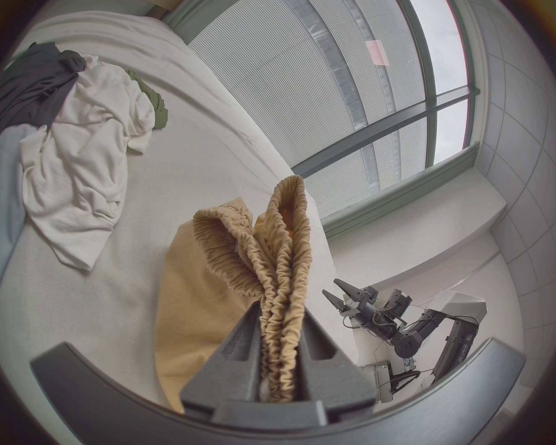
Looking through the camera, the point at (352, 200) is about 170.6 centimetres away.
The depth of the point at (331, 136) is 123.1 centimetres.
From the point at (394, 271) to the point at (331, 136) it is 162.9 centimetres.
